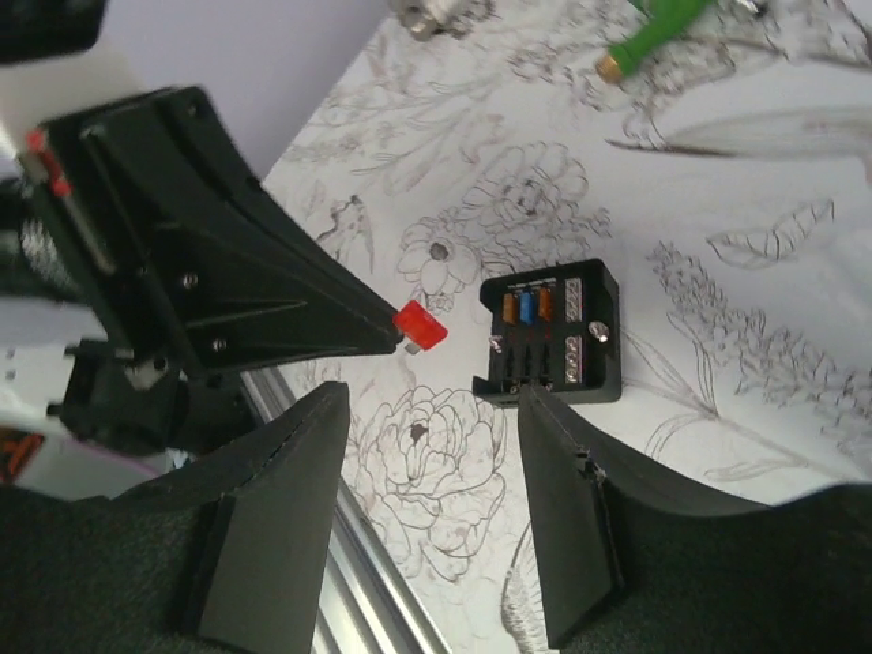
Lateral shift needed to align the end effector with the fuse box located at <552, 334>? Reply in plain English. The side offset from the fingertips to the fuse box located at <552, 334> works out to 3.0 inches to the right.
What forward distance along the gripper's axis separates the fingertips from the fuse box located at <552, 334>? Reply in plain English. The fuse box located at <552, 334> lies ahead of the gripper tips, along the gripper axis, by 5.3 inches.
